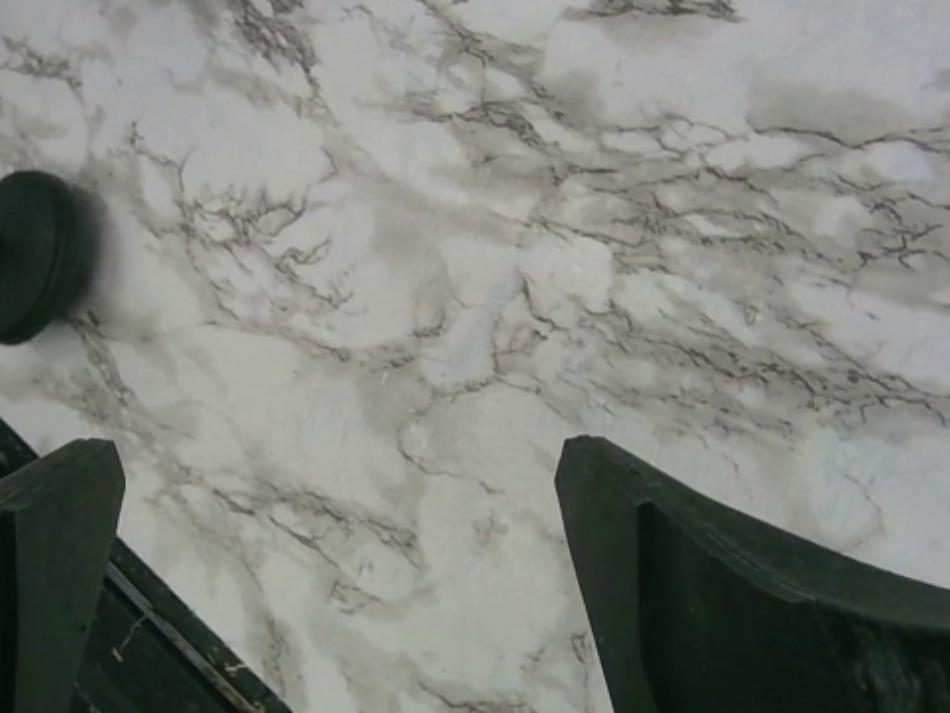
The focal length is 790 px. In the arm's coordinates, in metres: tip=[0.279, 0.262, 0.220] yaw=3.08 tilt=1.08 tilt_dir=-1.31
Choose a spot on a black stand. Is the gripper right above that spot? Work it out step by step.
Black stand: at (26, 247)
Going straight down, the gripper lands at: (609, 447)
Error right in the image ≈ -0.333 m
Error up in the image ≈ 0.124 m
Image right, in the arm's axes = (cos(yaw), sin(yaw)) = (cos(3.08), sin(3.08)) = (-0.998, 0.062)
Image up, in the arm's axes = (-sin(yaw), cos(yaw)) = (-0.062, -0.998)
Move = error right × image right + error up × image up = -0.333 × (-0.998, 0.062) + 0.124 × (-0.062, -0.998) = (0.325, -0.144) m
New position = tip + move = (0.279, 0.262) + (0.325, -0.144) = (0.604, 0.118) m
Distance to move = √(0.325² + (-0.144)²) = 0.355 m
Lined up (within 0.02 m)? 0.355 ≥ 0.02, so no
